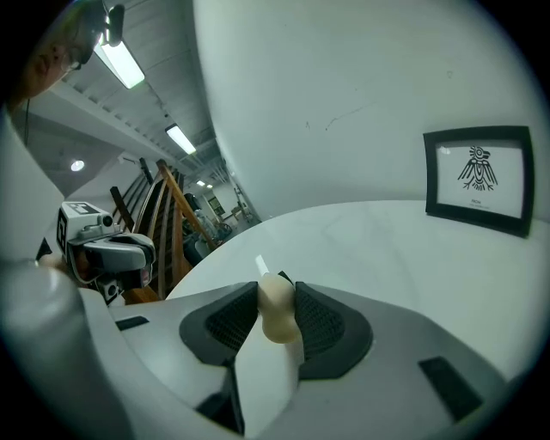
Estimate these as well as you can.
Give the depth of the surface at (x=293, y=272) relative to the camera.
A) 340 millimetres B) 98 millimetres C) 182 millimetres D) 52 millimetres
C)
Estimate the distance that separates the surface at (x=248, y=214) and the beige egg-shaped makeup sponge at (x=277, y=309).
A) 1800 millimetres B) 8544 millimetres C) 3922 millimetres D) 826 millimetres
C)
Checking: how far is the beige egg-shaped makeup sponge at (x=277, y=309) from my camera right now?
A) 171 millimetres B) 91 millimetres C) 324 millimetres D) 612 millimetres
B)
